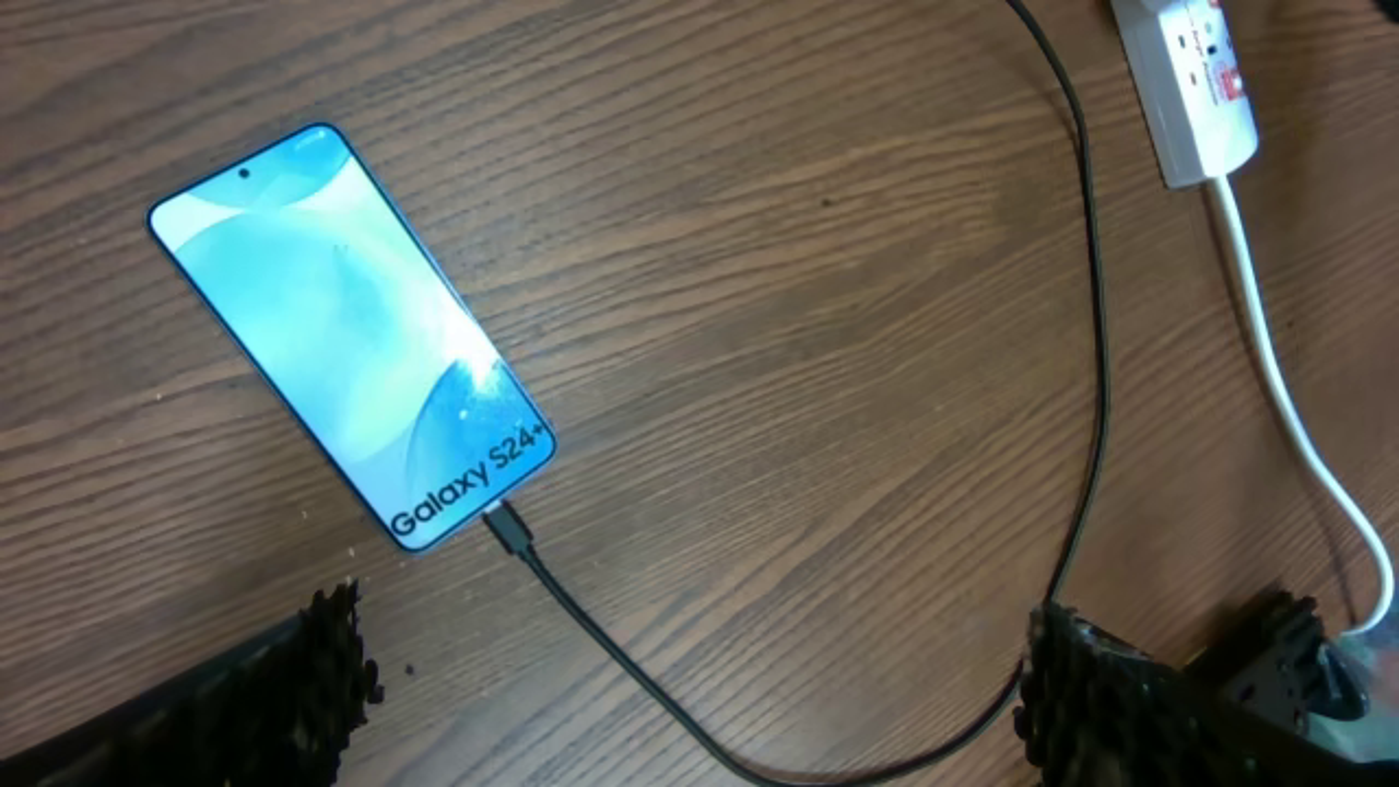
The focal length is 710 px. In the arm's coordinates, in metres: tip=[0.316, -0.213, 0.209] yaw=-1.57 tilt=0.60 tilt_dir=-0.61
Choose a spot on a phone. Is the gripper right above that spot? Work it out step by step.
Phone: pixel (294, 248)
Spot straight below the gripper: (512, 488)
Gap right in the image ≈ -0.081 m
Gap up in the image ≈ 0.092 m
Image right, in the arm's axes = (cos(yaw), sin(yaw)) = (cos(-1.57), sin(-1.57)) = (0.001, -1.000)
Image up, in the arm's axes = (-sin(yaw), cos(yaw)) = (1.000, 0.001)
Move = gap right × image right + gap up × image up = -0.081 × (0.001, -1.000) + 0.092 × (1.000, 0.001) = (0.092, 0.081) m
Target = tip + move = (0.316, -0.213) + (0.092, 0.081) = (0.408, -0.132) m
Distance to move = √(0.092² + 0.081²) = 0.123 m
Lined up (within 0.02 m)? 0.123 ≥ 0.02, so no
